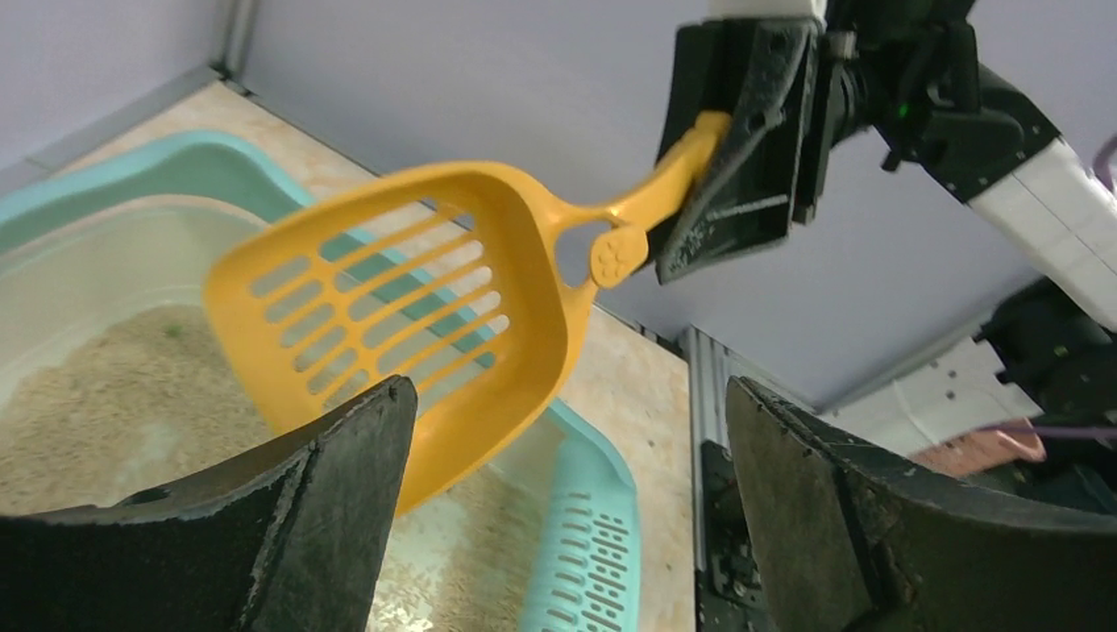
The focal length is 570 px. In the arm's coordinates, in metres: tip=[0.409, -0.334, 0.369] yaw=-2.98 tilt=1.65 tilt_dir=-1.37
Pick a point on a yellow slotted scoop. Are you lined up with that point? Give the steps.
Yellow slotted scoop: at (300, 312)
Spot straight below the gripper: below the image
Gap right in the image ≈ -0.070 m
Gap up in the image ≈ 0.026 m
Image right, in the arm's axes = (cos(yaw), sin(yaw)) = (cos(-2.98), sin(-2.98)) = (-0.987, -0.161)
Image up, in the arm's axes = (-sin(yaw), cos(yaw)) = (0.161, -0.987)
Move = gap right × image right + gap up × image up = -0.070 × (-0.987, -0.161) + 0.026 × (0.161, -0.987) = (0.073, -0.014) m
New position = tip + move = (0.409, -0.334) + (0.073, -0.014) = (0.482, -0.348) m
Distance to move = √(0.073² + (-0.014)²) = 0.074 m
Lined up (within 0.02 m)? 0.074 ≥ 0.02, so no
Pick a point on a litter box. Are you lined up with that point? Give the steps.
Litter box: at (117, 231)
Spot straight below the gripper: below the image
Gap right in the image ≈ -0.218 m
Gap up in the image ≈ 0.221 m
Image right, in the arm's axes = (cos(yaw), sin(yaw)) = (cos(-2.98), sin(-2.98)) = (-0.987, -0.161)
Image up, in the arm's axes = (-sin(yaw), cos(yaw)) = (0.161, -0.987)
Move = gap right × image right + gap up × image up = -0.218 × (-0.987, -0.161) + 0.221 × (0.161, -0.987) = (0.251, -0.183) m
New position = tip + move = (0.409, -0.334) + (0.251, -0.183) = (0.660, -0.517) m
Distance to move = √(0.251² + (-0.183)²) = 0.311 m
Lined up (within 0.02 m)? 0.311 ≥ 0.02, so no
